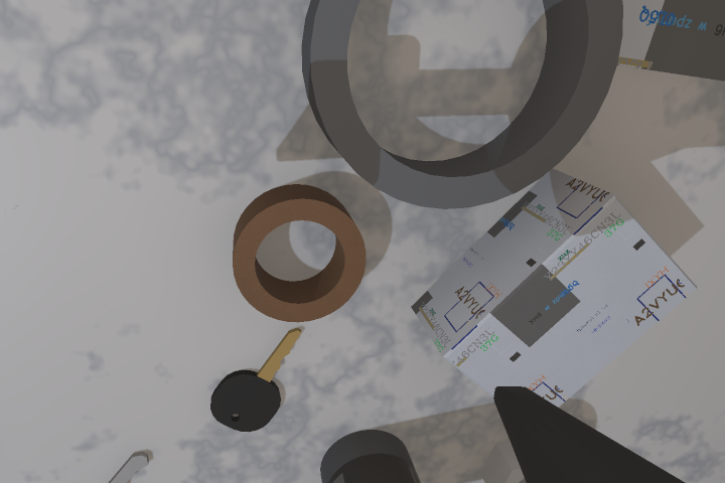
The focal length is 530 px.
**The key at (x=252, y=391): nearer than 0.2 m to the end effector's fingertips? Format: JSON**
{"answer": true}

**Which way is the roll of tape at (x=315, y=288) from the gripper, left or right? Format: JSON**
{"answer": "right"}

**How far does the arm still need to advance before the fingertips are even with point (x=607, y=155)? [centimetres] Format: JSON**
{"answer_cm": 11.6}

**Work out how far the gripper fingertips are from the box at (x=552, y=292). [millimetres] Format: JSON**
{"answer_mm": 123}

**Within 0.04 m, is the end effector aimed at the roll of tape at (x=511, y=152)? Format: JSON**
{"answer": false}

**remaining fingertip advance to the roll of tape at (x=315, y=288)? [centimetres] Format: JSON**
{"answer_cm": 9.4}

